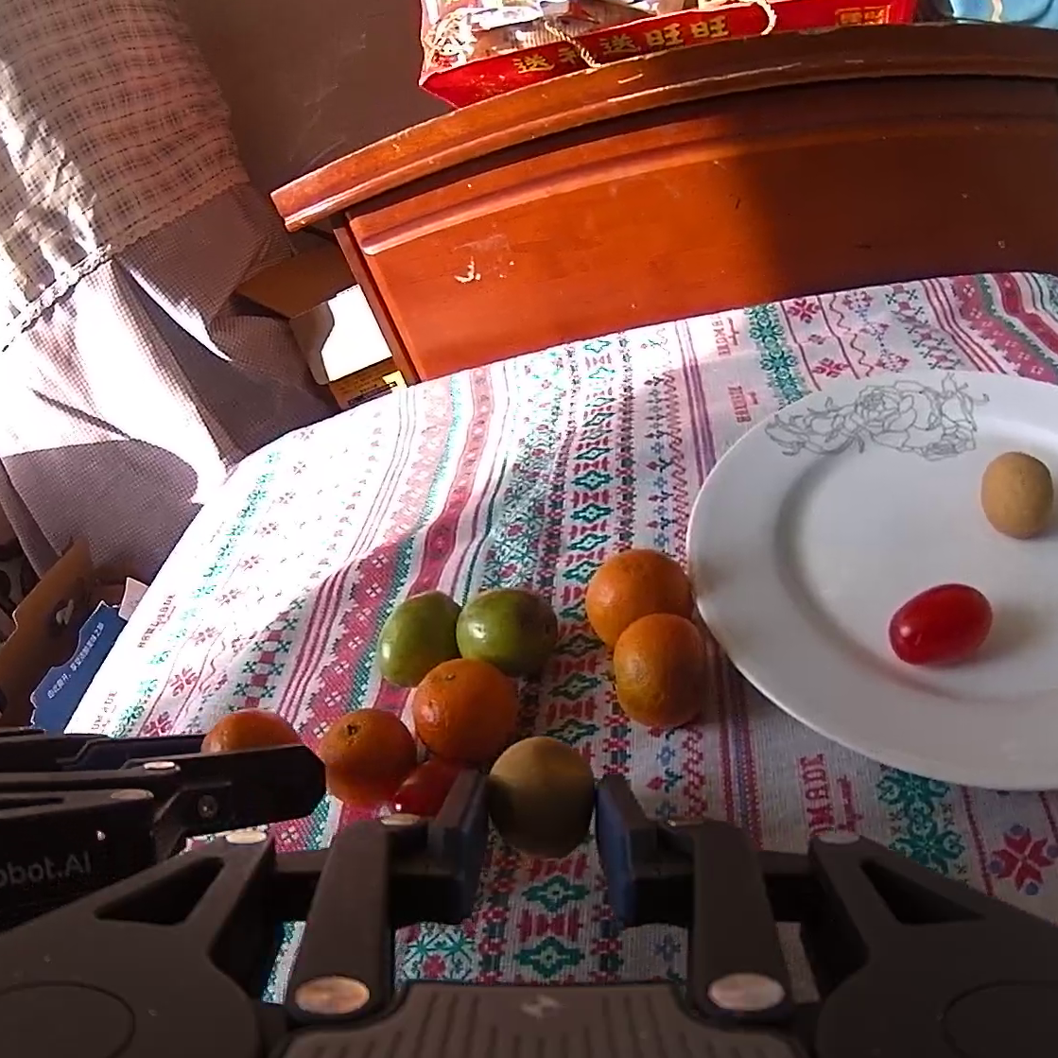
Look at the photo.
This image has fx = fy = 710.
- If this photo were printed on thin paper and viewed from the back against a light, which side would the small red cherry tomato at <944, 625> be on, right or left?
- left
- Which way should the wrist camera pan, right or left, to push the small red cherry tomato at <944, 625> out of the image soonest?
- left
